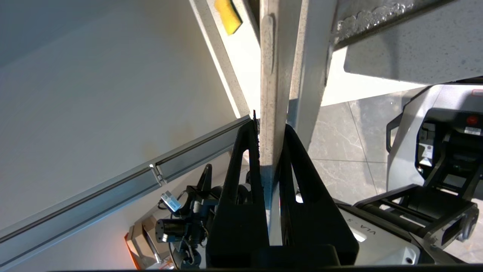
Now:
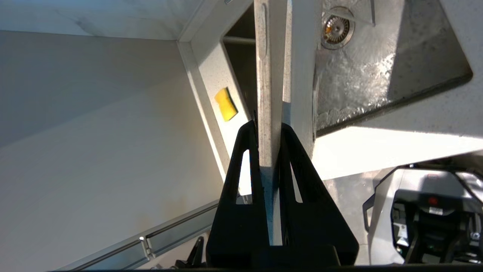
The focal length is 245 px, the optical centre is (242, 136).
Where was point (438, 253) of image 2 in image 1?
[464, 173]
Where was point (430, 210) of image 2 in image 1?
[465, 130]
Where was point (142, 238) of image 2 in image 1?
[151, 165]
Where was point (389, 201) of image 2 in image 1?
[419, 121]
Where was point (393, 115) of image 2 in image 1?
[450, 9]
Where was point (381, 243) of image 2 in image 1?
[401, 163]
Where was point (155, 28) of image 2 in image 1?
out of view
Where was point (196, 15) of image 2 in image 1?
out of view
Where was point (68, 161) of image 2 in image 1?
[57, 93]
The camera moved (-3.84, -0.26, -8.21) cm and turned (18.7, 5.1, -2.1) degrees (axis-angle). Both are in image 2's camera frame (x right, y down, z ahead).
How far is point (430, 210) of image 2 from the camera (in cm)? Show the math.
In image 1: (465, 130)
Lens distortion: small
With the camera's turn undone = (465, 130) rotated by (-18.7, -5.1, 2.1) degrees = (436, 218)
Parallax in y = 218 - 210 = 8 px, too small to triangulate
Depth by eye ≈ 96.0 cm
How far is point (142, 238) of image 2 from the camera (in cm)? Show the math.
In image 1: (151, 165)
Lens distortion: small
With the camera's turn undone = (151, 165) rotated by (-18.7, -5.1, 2.1) degrees = (112, 251)
Parallax in x = 112 - 142 = -30 px
Pixels from centre = 112 - 242 = -130 px
Depth = (focal length × move right - pixels from centre × move ahead) / parallax = (245 × (-3.84) - (-130) × (-8.21)) / (-30) = (-940.8 - 1067.3) / (-30) = -2008.1 / (-30) = 66.9 cm
